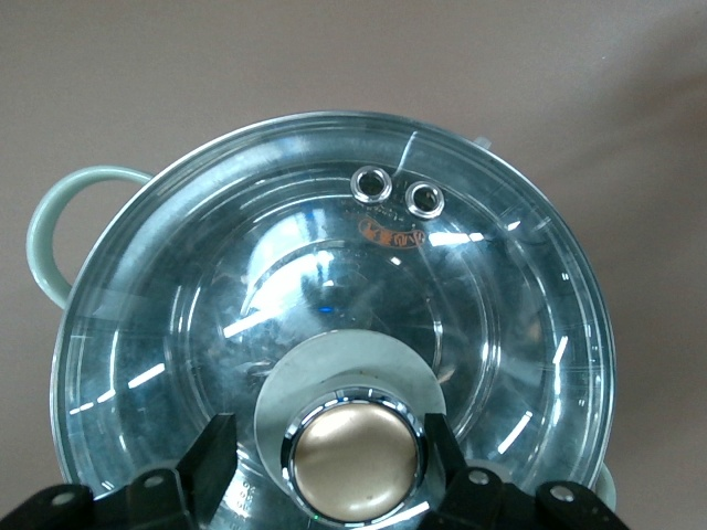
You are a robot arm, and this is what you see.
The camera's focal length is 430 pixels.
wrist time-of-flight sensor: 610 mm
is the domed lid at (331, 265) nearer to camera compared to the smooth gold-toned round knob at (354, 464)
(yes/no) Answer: no
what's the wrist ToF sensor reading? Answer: The wrist ToF sensor reads 610 mm.
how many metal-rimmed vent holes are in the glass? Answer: There are two metal-rimmed vent holes.
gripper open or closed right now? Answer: It's open
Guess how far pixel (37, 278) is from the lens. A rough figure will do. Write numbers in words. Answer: nineteen centimetres
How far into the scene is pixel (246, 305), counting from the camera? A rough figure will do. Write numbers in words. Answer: twenty centimetres
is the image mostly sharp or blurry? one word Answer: Sharp
